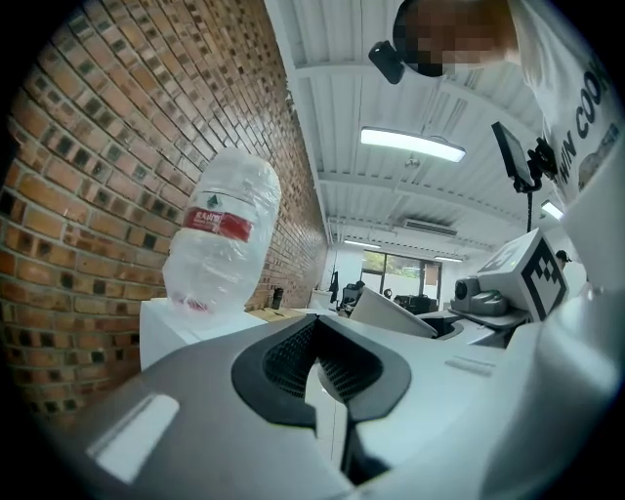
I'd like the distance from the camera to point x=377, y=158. Roughly 195.9cm
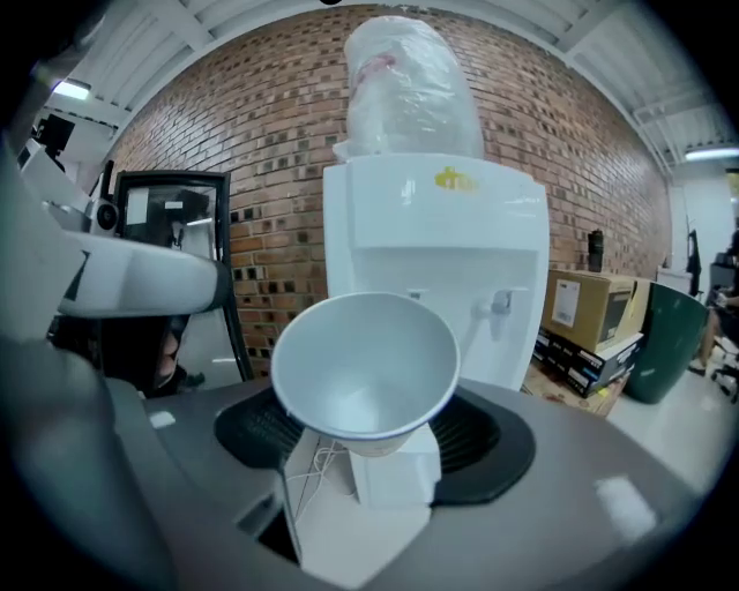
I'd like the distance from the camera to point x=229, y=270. Roughly 46.1cm
